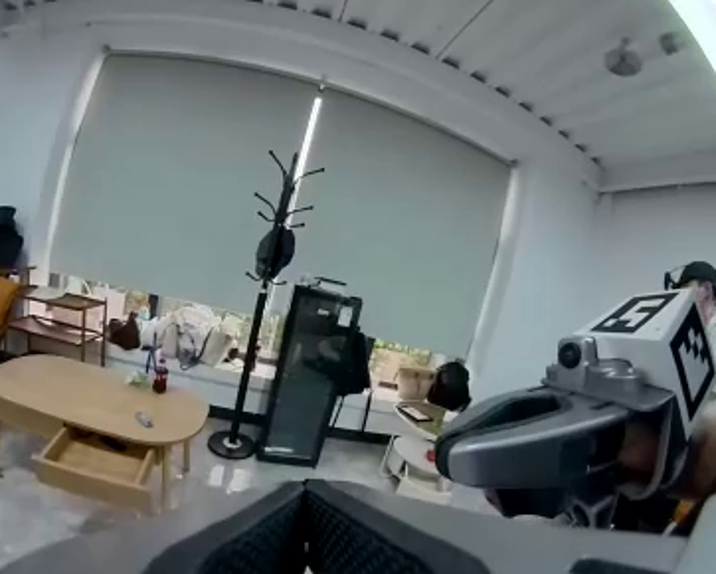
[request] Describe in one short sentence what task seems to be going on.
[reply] Someone seems to be operating a gripper with black-and-white markers in a furnished room.
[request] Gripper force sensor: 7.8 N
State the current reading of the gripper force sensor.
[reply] 7.8 N
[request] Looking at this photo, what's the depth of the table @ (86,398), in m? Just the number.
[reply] 0.81
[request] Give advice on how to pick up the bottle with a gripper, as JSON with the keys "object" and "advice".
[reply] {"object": "bottle", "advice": "Grip it gently around the body, keep it upright and lift it slowly so it doesn't tip over."}
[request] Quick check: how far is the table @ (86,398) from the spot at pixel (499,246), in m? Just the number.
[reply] 2.99
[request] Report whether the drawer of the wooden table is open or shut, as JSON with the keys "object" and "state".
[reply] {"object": "table drawer", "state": "open"}
